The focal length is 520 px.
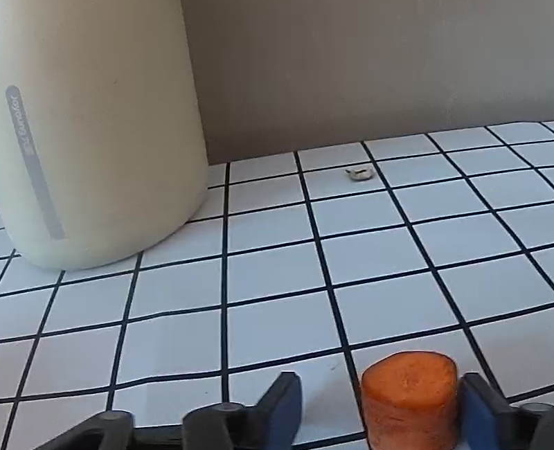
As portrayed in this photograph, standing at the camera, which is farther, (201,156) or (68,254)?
(201,156)

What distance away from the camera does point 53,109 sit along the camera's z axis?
0.22 meters

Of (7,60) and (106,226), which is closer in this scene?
(7,60)

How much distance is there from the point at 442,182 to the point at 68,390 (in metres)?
0.23

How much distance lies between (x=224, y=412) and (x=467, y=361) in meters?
0.11

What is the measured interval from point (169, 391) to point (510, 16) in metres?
0.35

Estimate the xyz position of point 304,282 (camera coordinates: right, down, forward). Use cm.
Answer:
(1.2, 2.6, 23.4)

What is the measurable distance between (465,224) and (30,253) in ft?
0.79

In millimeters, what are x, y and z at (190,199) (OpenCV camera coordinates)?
(-49, -15, 293)

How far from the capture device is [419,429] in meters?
0.14

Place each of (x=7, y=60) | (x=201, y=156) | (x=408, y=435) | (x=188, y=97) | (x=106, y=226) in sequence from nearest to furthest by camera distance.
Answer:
(x=408, y=435)
(x=7, y=60)
(x=106, y=226)
(x=188, y=97)
(x=201, y=156)

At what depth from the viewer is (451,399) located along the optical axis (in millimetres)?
137

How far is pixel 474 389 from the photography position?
0.12m

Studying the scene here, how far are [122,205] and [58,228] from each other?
37mm

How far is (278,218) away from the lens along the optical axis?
28.8 centimetres

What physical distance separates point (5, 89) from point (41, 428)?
15.0 cm

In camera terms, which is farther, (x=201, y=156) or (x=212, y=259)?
(x=201, y=156)

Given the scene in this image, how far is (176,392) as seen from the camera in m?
0.19

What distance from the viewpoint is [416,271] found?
229 mm

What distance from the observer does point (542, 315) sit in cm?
18.8

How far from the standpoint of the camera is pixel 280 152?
0.39 metres

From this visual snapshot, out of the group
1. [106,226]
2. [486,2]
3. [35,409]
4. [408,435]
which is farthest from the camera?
[486,2]

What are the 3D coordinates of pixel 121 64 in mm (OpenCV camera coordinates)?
(-77, -76, 233)
